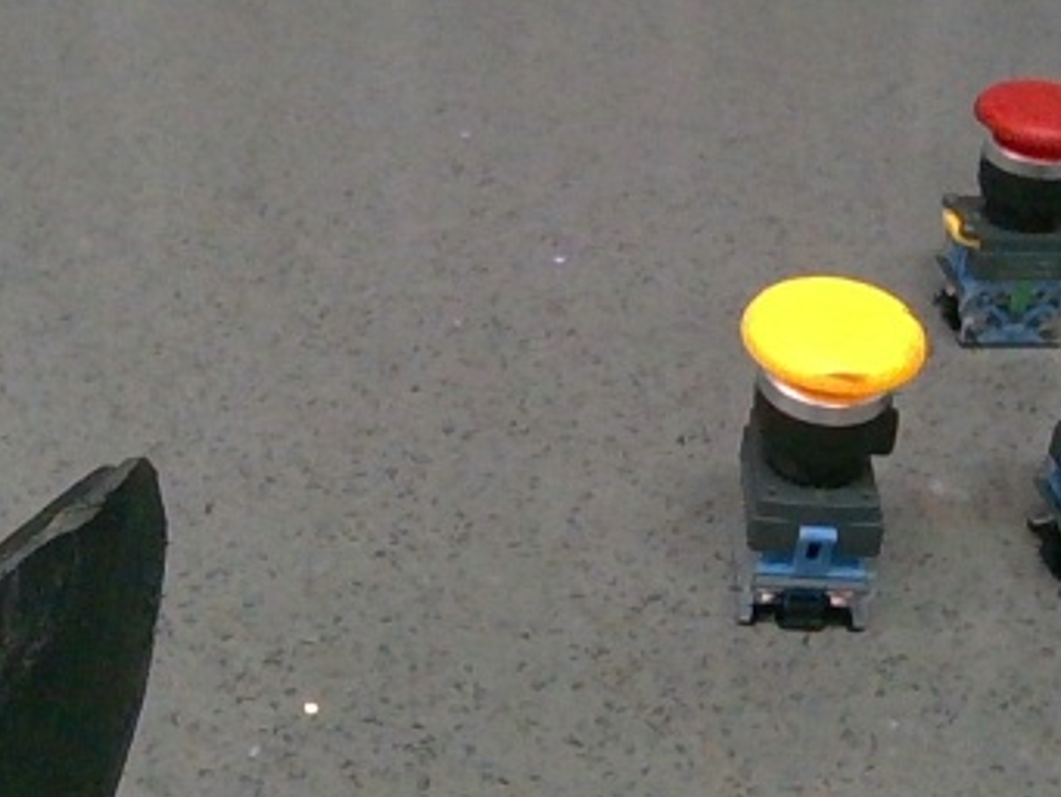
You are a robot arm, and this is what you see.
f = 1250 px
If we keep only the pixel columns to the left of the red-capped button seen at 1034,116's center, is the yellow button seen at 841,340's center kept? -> yes
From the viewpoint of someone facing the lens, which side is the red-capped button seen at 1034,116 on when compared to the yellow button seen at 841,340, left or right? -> left
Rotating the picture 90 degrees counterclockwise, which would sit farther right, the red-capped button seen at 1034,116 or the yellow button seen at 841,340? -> the yellow button
